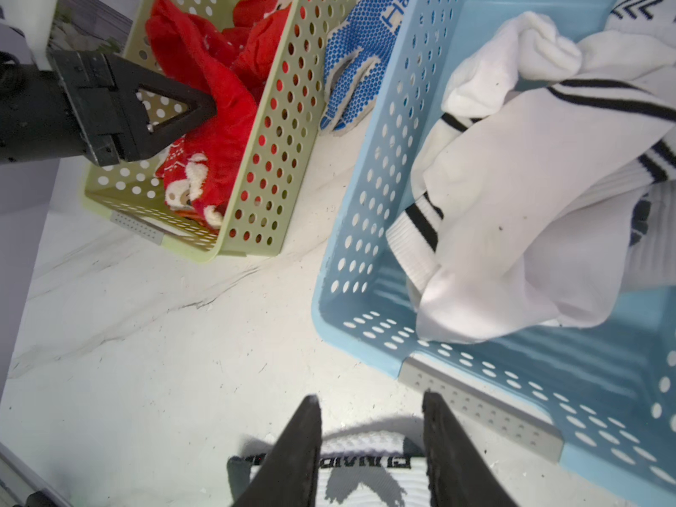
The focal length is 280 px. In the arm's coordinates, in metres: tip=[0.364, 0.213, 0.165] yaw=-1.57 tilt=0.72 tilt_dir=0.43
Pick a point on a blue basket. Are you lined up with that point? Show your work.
Blue basket: pixel (627, 395)
Spot straight below the gripper: (410, 369)
Offset right in the picture: about 0.125 m
Offset up in the picture: about -0.020 m
Picture right, in the arm's axes = (cos(yaw), sin(yaw)) = (cos(-1.57), sin(-1.57)) = (0.001, -1.000)
Picture up, in the arm's axes = (-sin(yaw), cos(yaw)) = (1.000, 0.001)
Move = offset right * picture right + offset up * picture up = 0.125 * (0.001, -1.000) + (-0.020) * (1.000, 0.001) = (-0.020, -0.125) m
New position = tip + move = (0.364, 0.213) + (-0.020, -0.125) = (0.344, 0.088) m
Length of the move = sqrt((-0.020)^2 + (-0.125)^2) = 0.127 m
Lined up (within 0.02 m)? 0.127 >= 0.02, so no
